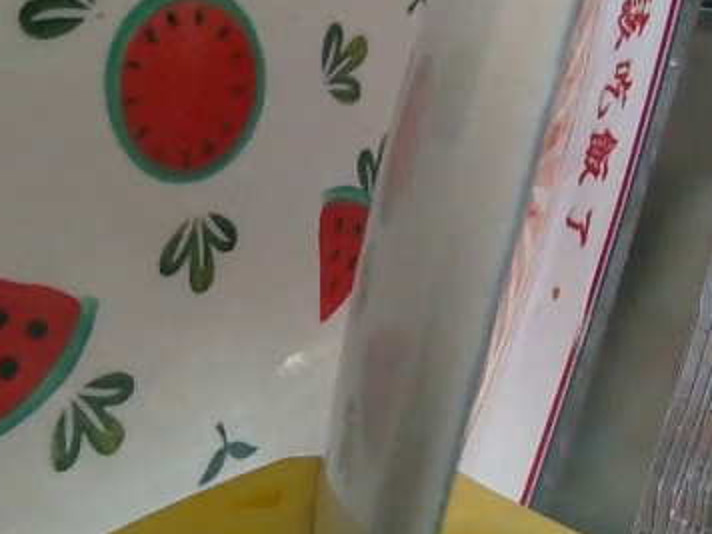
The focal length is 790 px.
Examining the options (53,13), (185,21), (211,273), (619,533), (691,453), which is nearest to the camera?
(53,13)

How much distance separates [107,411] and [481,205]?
126 mm

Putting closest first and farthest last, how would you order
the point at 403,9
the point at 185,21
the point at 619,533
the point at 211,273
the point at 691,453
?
the point at 185,21, the point at 211,273, the point at 403,9, the point at 619,533, the point at 691,453

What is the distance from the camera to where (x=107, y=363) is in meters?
0.158

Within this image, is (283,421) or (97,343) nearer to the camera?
(97,343)

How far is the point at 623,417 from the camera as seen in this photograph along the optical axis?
0.292 meters

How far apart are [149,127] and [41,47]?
0.090ft

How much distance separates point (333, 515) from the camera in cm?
6.7

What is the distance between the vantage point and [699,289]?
0.938ft

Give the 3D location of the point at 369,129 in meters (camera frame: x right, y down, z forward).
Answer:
(0.003, -0.037, 0.206)

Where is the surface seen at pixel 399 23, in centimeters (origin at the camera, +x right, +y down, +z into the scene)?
(1.1, -6.5, 20.4)

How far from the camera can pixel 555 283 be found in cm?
17.7

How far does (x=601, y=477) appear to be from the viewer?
29.1 centimetres

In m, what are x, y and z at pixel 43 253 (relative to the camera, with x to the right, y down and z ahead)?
(-0.056, -0.003, 0.140)

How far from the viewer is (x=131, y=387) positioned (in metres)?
0.164

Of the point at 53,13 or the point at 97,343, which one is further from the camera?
the point at 97,343

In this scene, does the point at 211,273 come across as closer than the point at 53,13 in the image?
No

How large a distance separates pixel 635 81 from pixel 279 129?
8.1 centimetres

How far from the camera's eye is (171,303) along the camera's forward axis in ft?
0.549

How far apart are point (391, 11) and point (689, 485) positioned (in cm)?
43.7

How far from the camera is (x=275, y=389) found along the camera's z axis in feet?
0.661

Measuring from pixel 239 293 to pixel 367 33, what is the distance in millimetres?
73

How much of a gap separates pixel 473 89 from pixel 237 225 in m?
0.127
